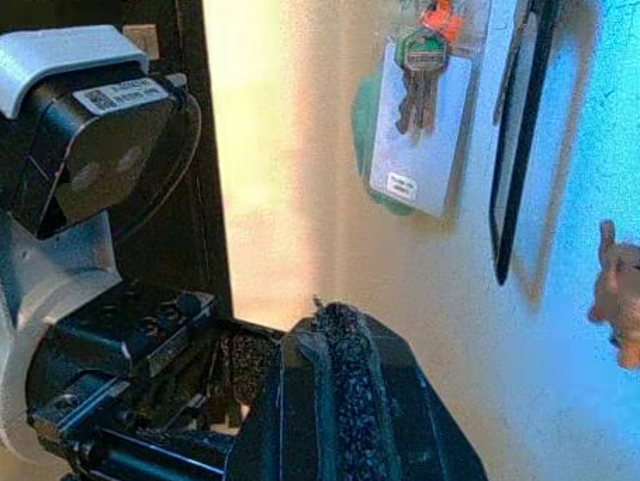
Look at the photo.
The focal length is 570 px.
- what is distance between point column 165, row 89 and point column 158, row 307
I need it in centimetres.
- Approximately 6.5 centimeters.
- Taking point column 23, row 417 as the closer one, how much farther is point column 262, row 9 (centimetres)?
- Roughly 63.2 centimeters.
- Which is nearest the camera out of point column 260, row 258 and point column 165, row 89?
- I'd say point column 165, row 89.
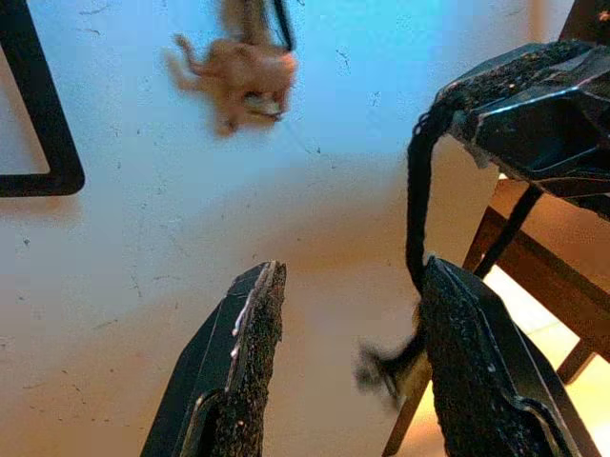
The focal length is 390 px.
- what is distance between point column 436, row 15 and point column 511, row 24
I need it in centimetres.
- Approximately 4.2 centimeters.
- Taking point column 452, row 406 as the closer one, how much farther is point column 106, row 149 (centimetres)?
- Roughly 5.7 centimeters.
